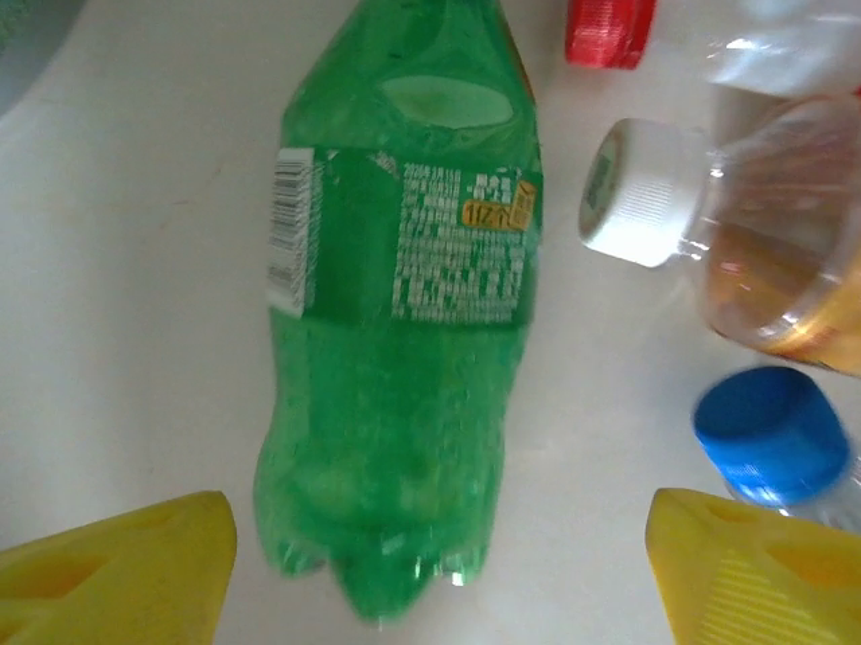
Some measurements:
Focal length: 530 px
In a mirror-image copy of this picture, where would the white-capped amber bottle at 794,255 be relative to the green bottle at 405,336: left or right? Left.
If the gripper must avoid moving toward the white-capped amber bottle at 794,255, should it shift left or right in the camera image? Left.
